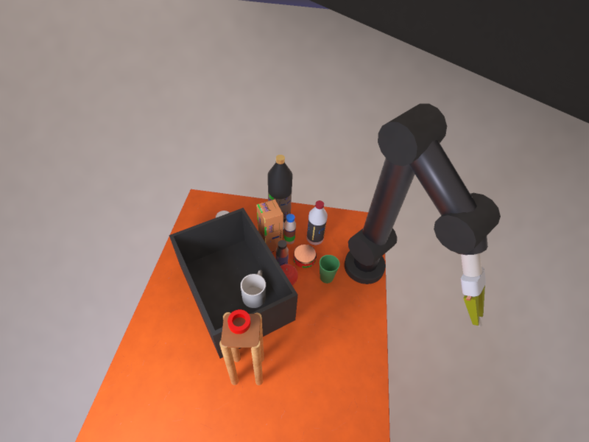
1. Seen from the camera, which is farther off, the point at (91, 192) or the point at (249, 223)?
The point at (91, 192)
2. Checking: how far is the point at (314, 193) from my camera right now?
2.63 meters
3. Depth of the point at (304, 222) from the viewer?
1.45 meters
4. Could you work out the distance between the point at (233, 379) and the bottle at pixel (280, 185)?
0.63 meters
